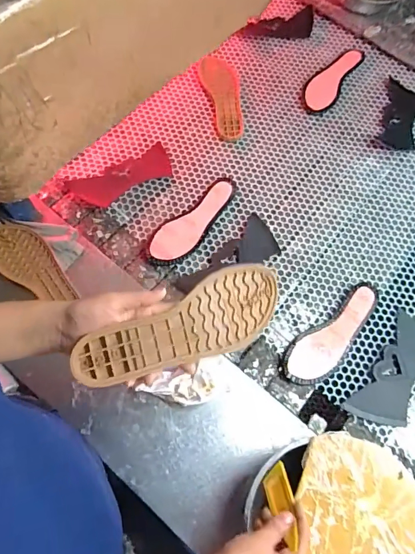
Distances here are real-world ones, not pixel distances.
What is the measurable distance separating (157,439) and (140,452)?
0.098ft

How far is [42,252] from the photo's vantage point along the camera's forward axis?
0.66m

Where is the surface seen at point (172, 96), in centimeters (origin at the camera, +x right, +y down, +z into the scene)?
(-7.8, -40.1, 85.4)

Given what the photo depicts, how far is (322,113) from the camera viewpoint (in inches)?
34.63

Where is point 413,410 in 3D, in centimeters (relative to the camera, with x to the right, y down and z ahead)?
(34.8, 22.7, 67.5)

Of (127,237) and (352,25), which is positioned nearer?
(127,237)

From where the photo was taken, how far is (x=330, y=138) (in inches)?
33.81

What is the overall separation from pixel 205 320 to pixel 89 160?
0.51 meters

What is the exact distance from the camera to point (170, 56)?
24.77 inches

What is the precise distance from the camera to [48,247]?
2.181 feet

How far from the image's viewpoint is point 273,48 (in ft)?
3.10

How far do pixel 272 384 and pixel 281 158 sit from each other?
1.539 feet

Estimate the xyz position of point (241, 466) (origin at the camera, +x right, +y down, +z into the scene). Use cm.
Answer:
(5.1, 28.2, 59.1)

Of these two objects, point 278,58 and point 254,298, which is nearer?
point 254,298

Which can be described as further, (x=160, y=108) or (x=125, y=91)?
(x=160, y=108)

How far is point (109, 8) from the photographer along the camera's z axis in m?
0.49

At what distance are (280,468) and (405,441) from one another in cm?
25.2

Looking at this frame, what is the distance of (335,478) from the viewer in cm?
53.4

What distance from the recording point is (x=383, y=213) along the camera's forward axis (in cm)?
80.6

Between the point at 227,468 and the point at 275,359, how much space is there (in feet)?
0.62

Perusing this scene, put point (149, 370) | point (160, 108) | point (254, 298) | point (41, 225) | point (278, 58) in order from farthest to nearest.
point (278, 58) → point (160, 108) → point (41, 225) → point (254, 298) → point (149, 370)

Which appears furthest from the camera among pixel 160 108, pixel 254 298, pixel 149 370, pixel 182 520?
pixel 160 108

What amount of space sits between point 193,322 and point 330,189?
0.53m
